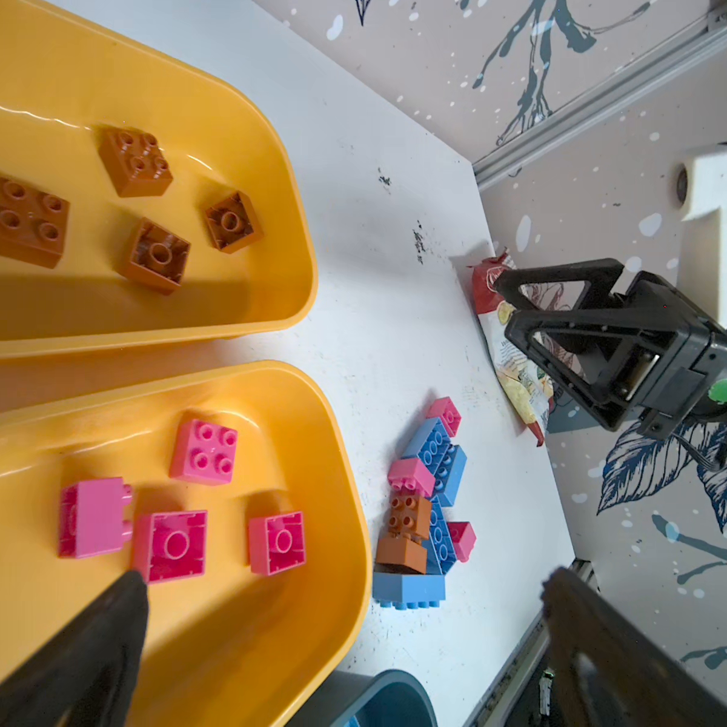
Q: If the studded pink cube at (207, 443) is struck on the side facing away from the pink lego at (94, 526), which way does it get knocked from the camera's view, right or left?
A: left
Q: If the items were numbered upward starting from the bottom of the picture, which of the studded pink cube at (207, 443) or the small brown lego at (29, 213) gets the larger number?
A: the small brown lego
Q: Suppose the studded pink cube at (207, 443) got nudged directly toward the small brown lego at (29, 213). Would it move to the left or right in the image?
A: left
